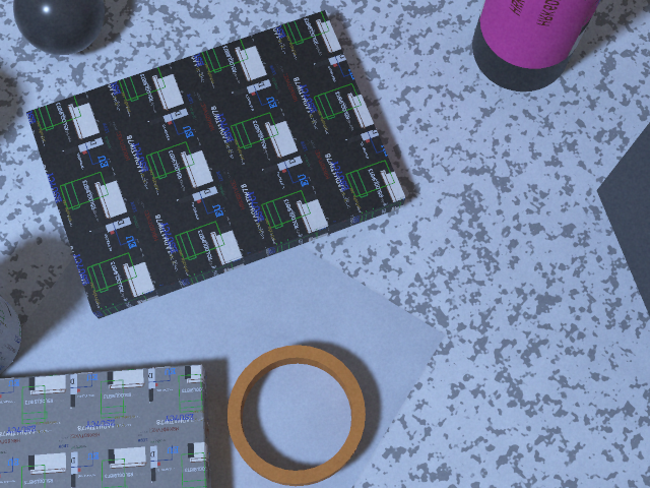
Is the book at column 212, row 163 less than 52 centimeters from the camera? (Y/N)
N
How much distance separates the camera from pixel column 441, row 365? No need to be exact.
Around 74 centimeters
Estimate the camera's range to pixel column 172, row 156. No need to be exact.
Around 76 centimeters
How far is pixel column 283, row 58 to pixel column 172, row 156? No need to be exact.
Around 11 centimeters
